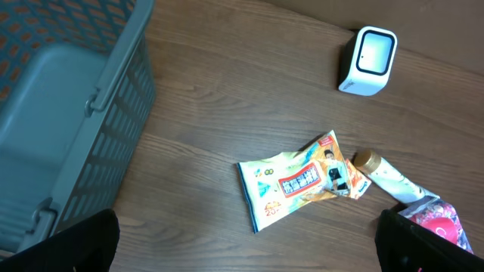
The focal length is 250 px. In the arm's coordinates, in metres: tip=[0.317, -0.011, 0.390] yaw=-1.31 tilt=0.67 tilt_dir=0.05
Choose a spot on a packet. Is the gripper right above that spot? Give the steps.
Packet: at (290, 180)
Where the gripper would land: (207, 192)
Error right in the picture ~ 0.154 m
Error up in the picture ~ 0.026 m
Picture right, in the arm's axes = (cos(yaw), sin(yaw)) = (cos(-1.31), sin(-1.31)) = (0.258, -0.966)
Picture up, in the arm's axes = (-sin(yaw), cos(yaw)) = (0.966, 0.258)
Move = error right * picture right + error up * picture up = 0.154 * (0.258, -0.966) + 0.026 * (0.966, 0.258) = (0.065, -0.142) m
Target = tip + move = (0.317, -0.011) + (0.065, -0.142) = (0.382, -0.153) m
Distance to move = sqrt(0.065**2 + (-0.142)**2) = 0.156 m
Lined up (within 0.02 m)? 0.156 >= 0.02, so no
